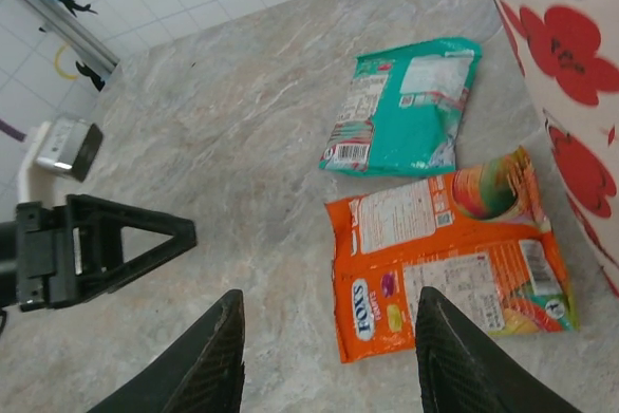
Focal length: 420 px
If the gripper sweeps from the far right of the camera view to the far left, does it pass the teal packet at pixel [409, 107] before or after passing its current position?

Before

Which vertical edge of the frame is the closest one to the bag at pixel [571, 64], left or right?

Right

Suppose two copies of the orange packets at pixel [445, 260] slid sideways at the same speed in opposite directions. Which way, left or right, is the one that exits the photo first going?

Right

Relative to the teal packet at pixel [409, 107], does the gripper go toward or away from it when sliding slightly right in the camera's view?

Toward

